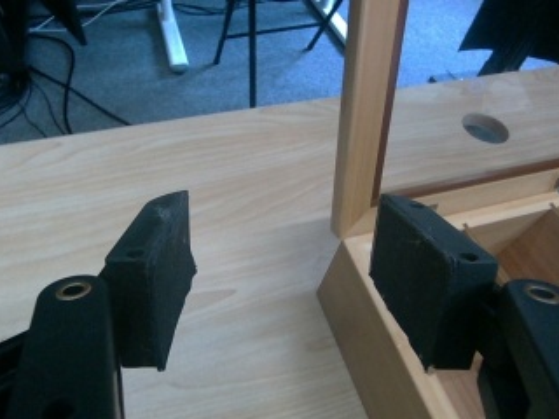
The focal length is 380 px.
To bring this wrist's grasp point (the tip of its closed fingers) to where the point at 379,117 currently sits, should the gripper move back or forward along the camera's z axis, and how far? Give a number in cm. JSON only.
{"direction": "forward", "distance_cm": 8.1}

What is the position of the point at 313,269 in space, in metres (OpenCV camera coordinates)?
(0.025, 0.046, 0.294)

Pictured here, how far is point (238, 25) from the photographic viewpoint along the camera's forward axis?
155.1 centimetres

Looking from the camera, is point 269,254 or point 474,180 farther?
point 269,254

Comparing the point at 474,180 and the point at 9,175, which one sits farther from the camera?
the point at 9,175

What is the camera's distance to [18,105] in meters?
1.20

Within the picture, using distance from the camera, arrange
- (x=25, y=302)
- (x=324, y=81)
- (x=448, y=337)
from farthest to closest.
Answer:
(x=324, y=81) > (x=25, y=302) > (x=448, y=337)

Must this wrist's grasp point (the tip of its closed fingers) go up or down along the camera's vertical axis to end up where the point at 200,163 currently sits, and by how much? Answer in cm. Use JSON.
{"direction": "up", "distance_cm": 5.0}

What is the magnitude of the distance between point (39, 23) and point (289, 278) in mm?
1776

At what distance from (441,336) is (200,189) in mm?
272

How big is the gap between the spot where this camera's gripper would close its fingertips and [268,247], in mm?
190

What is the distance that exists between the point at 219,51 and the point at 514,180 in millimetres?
1329

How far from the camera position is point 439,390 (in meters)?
0.18

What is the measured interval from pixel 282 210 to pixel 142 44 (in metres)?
1.44

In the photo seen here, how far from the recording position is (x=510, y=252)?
299mm

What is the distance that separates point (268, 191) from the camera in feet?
1.10

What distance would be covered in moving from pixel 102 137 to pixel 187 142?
82 millimetres

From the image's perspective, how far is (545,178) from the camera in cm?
26.4

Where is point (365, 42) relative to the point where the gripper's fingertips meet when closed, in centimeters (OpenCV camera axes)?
(3.8, -8.2, 5.8)

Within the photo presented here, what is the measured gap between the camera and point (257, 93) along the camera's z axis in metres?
1.36

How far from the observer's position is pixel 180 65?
1.38 metres

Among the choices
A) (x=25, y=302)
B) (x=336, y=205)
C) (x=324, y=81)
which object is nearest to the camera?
(x=336, y=205)

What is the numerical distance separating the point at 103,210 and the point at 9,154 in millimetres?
115

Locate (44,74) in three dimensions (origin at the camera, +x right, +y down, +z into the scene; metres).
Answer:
(-0.848, -0.489, 1.294)

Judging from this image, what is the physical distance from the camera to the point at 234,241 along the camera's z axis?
0.30 metres

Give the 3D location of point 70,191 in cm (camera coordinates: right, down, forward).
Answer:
(-17.9, -1.6, 31.0)

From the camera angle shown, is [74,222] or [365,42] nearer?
[365,42]
